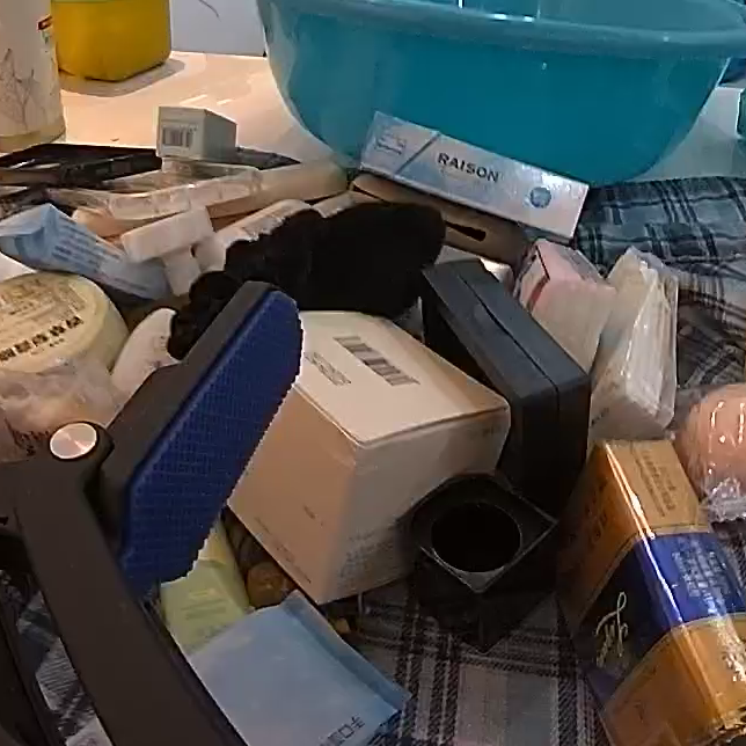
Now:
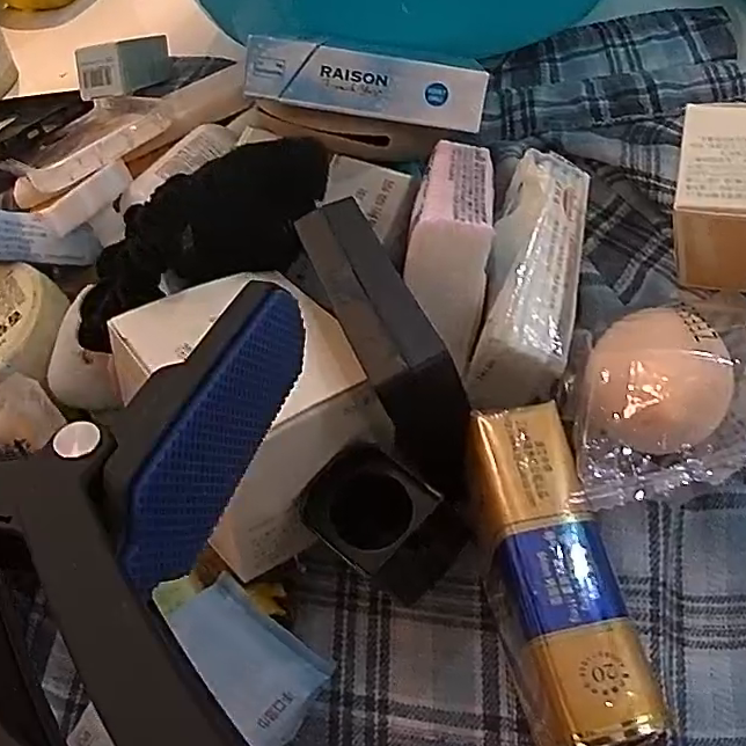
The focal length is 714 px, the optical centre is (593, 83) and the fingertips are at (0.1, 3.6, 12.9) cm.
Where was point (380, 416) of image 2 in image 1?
[499, 445]
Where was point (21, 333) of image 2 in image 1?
[83, 336]
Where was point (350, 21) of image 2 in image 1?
[450, 125]
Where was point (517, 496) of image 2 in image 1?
[648, 507]
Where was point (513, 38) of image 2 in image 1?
[587, 176]
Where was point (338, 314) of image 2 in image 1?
[469, 345]
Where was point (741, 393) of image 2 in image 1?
out of view
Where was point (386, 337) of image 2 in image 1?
[530, 363]
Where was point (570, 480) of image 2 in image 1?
[693, 498]
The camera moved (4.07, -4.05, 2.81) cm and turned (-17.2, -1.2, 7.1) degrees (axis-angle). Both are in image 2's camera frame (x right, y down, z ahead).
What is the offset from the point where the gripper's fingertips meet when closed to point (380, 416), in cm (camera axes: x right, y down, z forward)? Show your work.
Match in image 1: (499, 445)
Lens distortion: large, but it mostly cancels out here
Without the rotation = (499, 445) rotated by (17.2, 1.2, -7.1) degrees = (551, 212)
Parallax in y = 212 - 416 = -204 px
Pixels from centre = 212 - 83 = 129 px
Depth = (focal length * move down - pixels from centre * move ahead) / parallax = (714 * (-4.05) - 129 * 2.81) / (-204) = (-2891.7 - 362.49) / (-204) = -3254.19 / (-204) = 16.0 cm
Right of the camera ≈ -5.3 cm
Down from the camera ≈ 8.4 cm
Offset = (right, down, depth) - fingertips = (-5.3, 8.4, 16.0) - (0.1, 3.6, 12.9) = (-5.4, 4.8, 3.1) cm
Between the fingers? no
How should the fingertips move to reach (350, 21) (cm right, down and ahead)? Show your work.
Match in image 1: (450, 125)
Lens distortion: too large to triangulate
Depth ≈ 28.0 cm
Right of the camera ≈ -10.0 cm
Down from the camera ≈ -2.5 cm
Offset = (right, down, depth) - fingertips = (-10.0, -2.5, 28.0) - (0.1, 3.6, 12.9) = (-10.1, -6.1, 15.1) cm
Between the fingers? no
